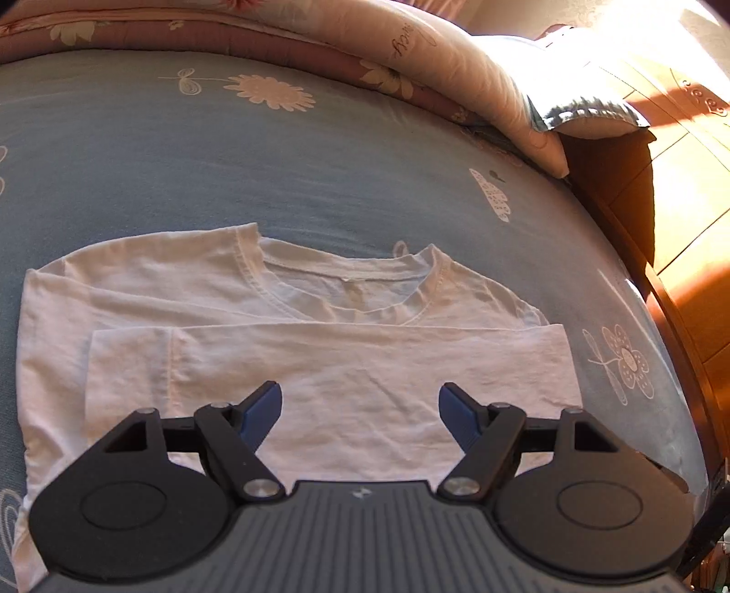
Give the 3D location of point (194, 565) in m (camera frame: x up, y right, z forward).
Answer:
(-0.041, -0.027, 0.038)

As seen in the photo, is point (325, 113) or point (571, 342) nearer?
point (571, 342)

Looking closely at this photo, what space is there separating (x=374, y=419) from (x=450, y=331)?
112 millimetres

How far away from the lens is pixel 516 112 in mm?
650

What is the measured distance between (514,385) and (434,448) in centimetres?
10.9

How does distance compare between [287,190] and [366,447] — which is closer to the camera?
[366,447]

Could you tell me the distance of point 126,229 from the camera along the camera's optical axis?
0.698 ft

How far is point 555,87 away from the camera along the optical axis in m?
0.650

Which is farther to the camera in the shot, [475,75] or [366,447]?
[475,75]

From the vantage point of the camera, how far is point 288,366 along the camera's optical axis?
208 mm

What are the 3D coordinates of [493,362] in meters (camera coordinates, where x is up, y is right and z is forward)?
(-0.048, 0.116, 0.280)

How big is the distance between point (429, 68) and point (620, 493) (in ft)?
2.447

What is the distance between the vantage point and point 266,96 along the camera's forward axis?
425 millimetres

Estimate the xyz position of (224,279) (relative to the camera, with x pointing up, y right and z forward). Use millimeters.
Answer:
(20, -96, 226)

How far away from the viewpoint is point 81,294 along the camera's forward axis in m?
0.166

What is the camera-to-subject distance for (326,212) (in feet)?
1.037

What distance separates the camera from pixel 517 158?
29.97 inches

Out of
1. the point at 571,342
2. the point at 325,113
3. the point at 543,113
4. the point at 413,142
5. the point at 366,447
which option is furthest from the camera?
the point at 543,113

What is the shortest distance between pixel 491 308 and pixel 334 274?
162 millimetres

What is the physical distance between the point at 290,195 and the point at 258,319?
0.149 metres

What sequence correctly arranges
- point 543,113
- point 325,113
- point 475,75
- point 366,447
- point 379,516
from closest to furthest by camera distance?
point 379,516, point 366,447, point 325,113, point 475,75, point 543,113

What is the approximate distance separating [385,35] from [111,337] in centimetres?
67.0

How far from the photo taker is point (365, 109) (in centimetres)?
53.0
